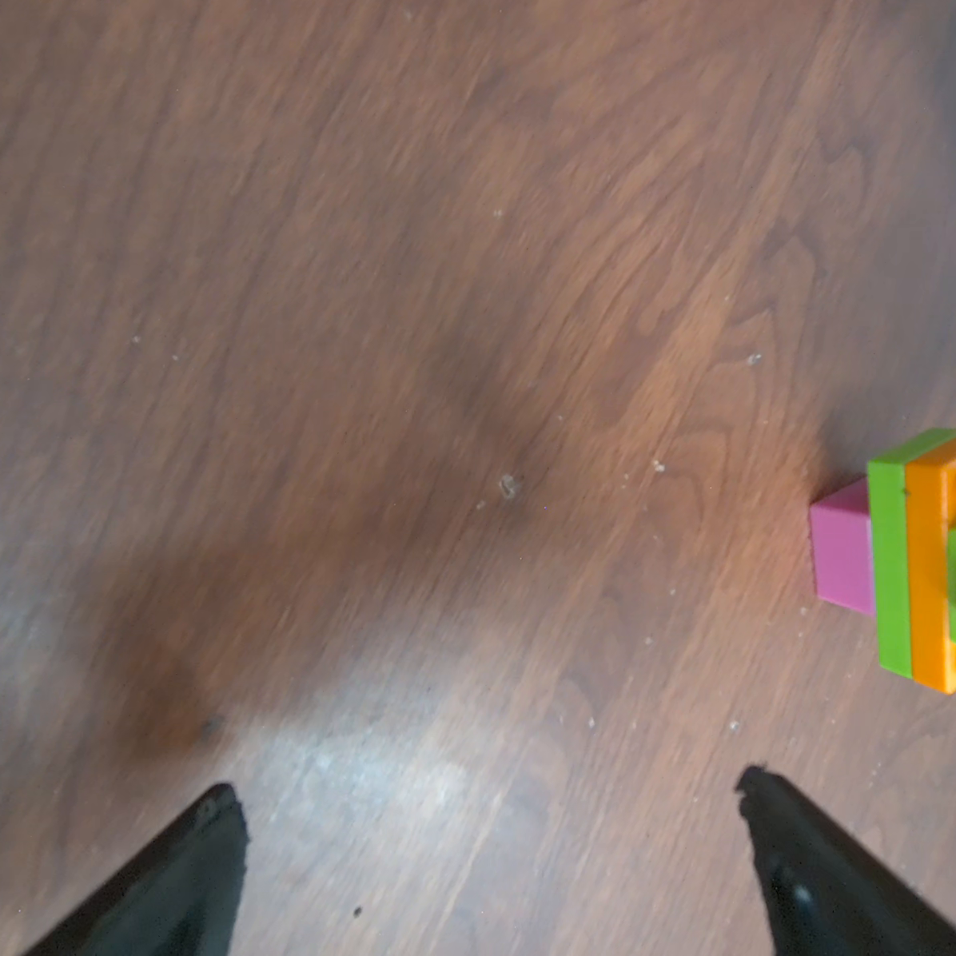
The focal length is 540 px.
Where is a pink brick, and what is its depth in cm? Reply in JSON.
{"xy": [841, 514], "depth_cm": 16.5}
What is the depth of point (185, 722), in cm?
10.6
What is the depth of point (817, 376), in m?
0.167
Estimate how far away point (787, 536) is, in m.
0.171
